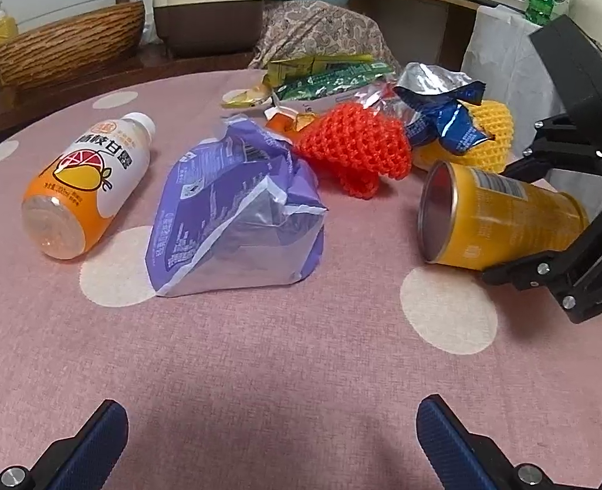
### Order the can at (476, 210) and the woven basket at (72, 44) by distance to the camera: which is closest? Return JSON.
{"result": "can"}

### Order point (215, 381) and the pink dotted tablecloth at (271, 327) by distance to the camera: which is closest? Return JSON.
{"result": "point (215, 381)"}

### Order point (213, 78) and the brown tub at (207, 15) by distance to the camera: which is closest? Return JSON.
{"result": "point (213, 78)"}

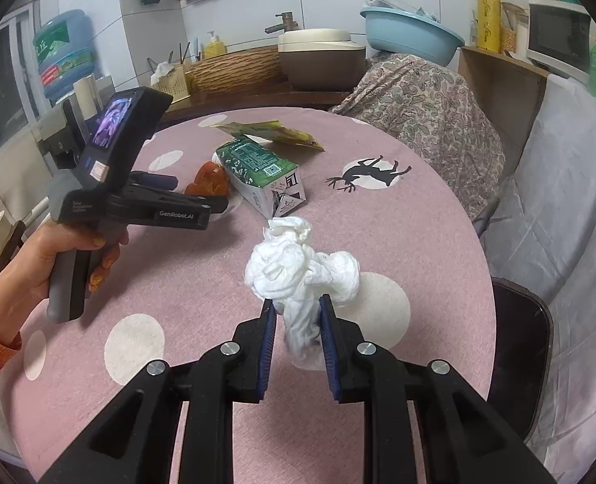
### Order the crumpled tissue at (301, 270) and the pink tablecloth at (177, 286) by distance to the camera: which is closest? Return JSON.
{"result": "crumpled tissue"}

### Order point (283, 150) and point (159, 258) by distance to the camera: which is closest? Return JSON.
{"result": "point (159, 258)"}

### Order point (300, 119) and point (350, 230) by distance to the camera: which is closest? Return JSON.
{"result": "point (350, 230)"}

